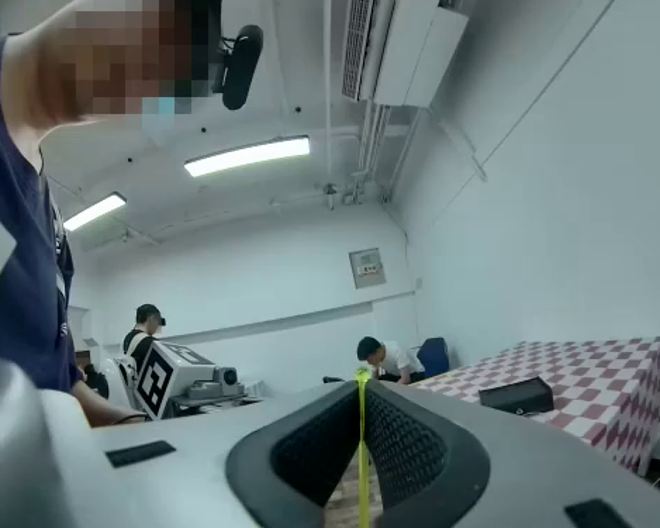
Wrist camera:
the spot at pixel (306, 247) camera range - 322.6cm.
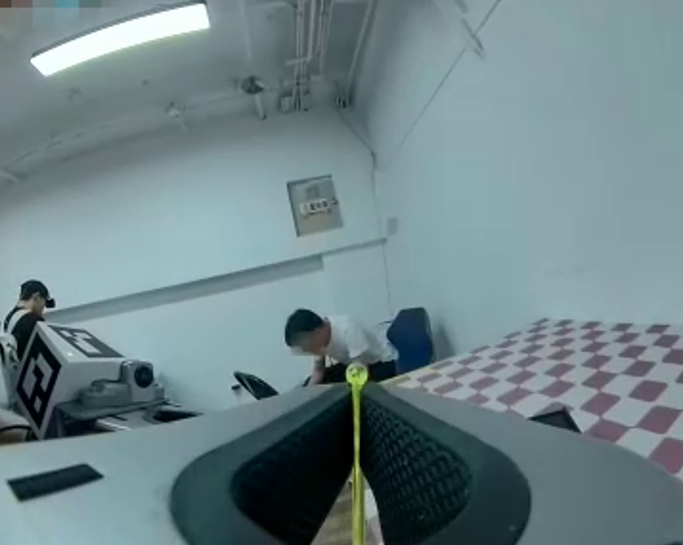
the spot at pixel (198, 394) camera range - 266.2cm.
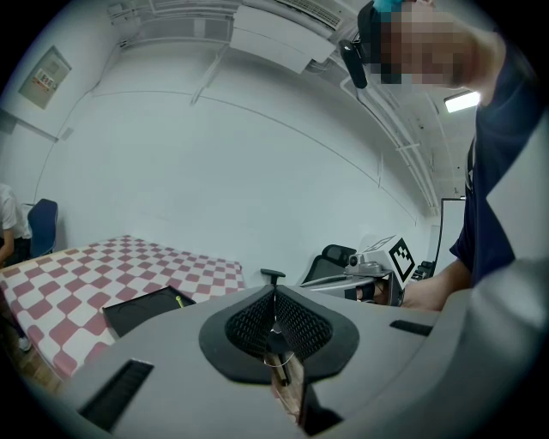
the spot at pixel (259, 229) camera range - 108.8cm.
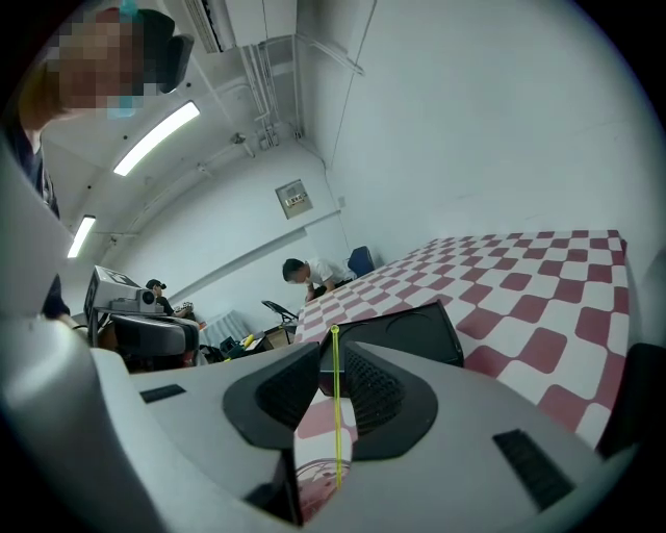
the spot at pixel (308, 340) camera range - 49.9cm.
